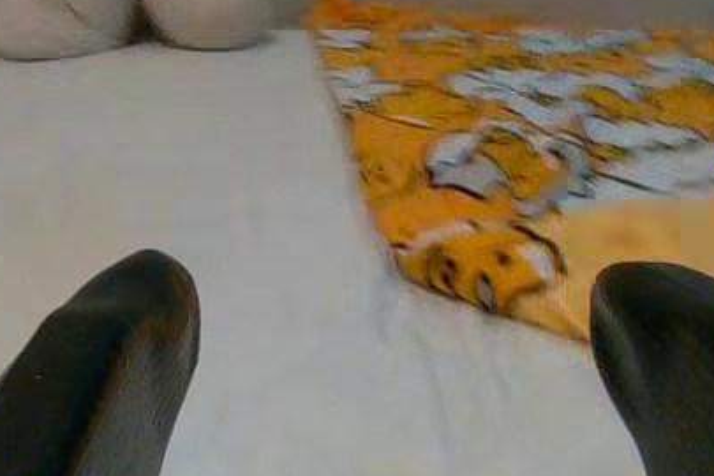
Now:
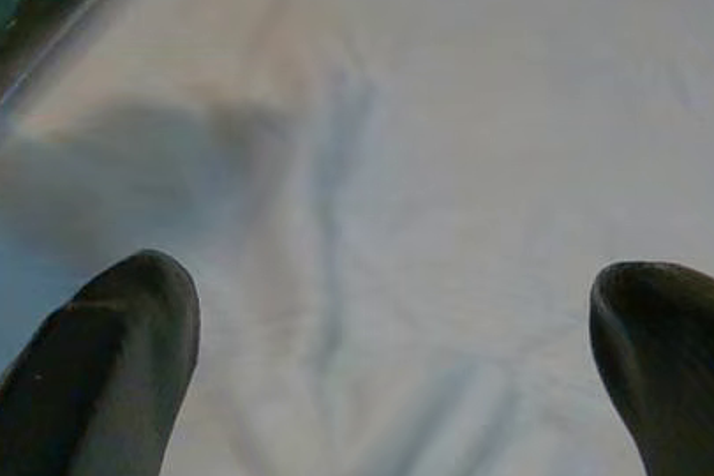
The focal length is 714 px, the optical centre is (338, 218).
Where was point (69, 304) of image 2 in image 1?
on the gripper
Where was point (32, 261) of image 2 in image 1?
out of view
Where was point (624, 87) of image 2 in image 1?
[204, 232]
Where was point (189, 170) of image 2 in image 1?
out of view
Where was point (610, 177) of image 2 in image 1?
hidden
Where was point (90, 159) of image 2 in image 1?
out of view
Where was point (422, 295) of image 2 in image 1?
out of view
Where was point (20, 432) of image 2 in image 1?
on the gripper
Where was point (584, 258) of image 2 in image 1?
hidden
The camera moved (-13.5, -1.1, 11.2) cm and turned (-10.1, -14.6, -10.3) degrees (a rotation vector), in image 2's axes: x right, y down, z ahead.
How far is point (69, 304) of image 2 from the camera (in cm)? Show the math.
Match in image 1: it moves with the camera, so can't triangulate
Depth ≈ 8.2 cm
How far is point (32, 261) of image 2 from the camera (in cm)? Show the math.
Match in image 1: out of view, so can't triangulate
Depth ≈ 28.5 cm
